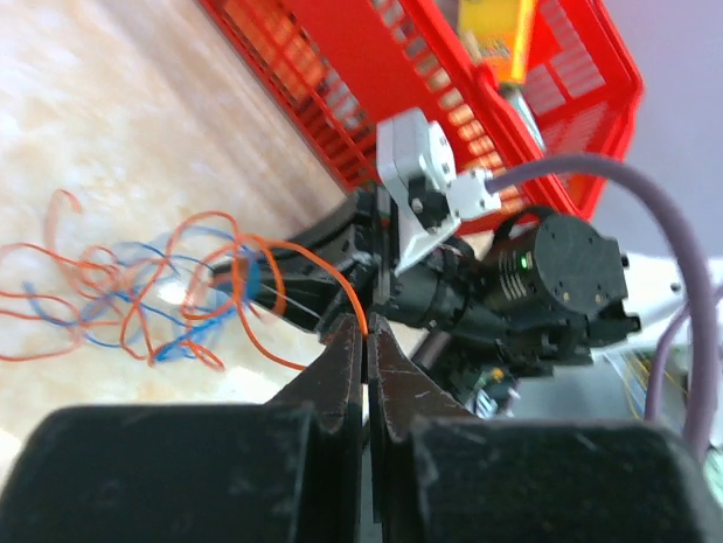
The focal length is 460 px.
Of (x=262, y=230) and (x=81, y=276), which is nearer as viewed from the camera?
(x=81, y=276)

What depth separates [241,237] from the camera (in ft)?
1.486

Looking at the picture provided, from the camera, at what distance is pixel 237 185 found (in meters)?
0.465

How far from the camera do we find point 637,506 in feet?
0.097

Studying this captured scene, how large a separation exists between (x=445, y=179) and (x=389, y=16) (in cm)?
21.1

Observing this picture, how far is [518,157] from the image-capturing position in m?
0.358

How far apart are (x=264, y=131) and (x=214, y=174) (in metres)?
0.084

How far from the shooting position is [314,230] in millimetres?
293

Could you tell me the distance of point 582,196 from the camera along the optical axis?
0.405 metres

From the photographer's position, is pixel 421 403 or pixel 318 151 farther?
pixel 318 151

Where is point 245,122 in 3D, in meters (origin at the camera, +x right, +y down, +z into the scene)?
(-0.124, -0.160, 0.487)

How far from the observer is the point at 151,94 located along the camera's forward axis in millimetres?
432

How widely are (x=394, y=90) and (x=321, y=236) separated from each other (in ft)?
0.620

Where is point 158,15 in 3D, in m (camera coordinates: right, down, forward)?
(-0.205, -0.258, 0.455)

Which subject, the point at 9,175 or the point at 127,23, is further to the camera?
the point at 127,23

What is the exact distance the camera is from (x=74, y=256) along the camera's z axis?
1.192 ft

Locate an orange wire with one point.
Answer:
(334, 272)

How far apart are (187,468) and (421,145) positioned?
20.1 cm
